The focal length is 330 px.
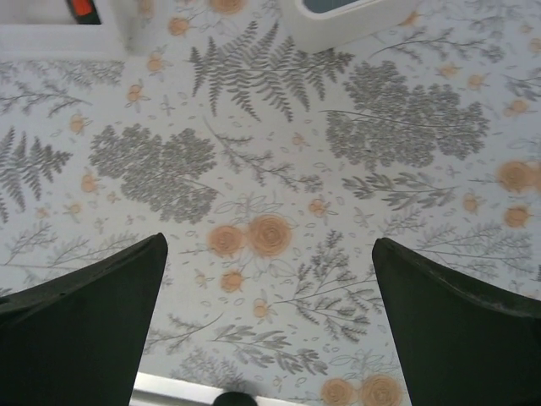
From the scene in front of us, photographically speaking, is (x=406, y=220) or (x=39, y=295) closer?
(x=39, y=295)

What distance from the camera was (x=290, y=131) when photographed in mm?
317

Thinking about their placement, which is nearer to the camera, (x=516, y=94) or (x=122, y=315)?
(x=122, y=315)

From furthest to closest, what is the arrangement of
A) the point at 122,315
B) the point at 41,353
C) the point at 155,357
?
the point at 155,357
the point at 122,315
the point at 41,353

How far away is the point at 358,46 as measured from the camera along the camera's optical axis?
320 millimetres

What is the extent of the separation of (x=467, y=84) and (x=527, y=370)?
1.073 ft

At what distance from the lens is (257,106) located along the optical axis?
0.318 metres

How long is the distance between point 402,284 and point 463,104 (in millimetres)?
273

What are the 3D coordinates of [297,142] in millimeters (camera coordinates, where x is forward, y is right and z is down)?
(316, 24, -56)

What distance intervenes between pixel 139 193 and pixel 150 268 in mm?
203

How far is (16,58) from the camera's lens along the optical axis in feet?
1.029

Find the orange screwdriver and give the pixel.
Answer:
(81, 9)

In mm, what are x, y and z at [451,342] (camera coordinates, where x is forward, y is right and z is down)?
(84, 46, 36)

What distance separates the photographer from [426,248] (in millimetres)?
312

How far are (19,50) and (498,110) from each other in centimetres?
44.9

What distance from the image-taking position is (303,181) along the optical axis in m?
0.315

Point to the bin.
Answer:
(59, 38)

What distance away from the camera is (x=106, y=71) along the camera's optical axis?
0.320 meters

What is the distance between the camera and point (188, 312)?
310mm
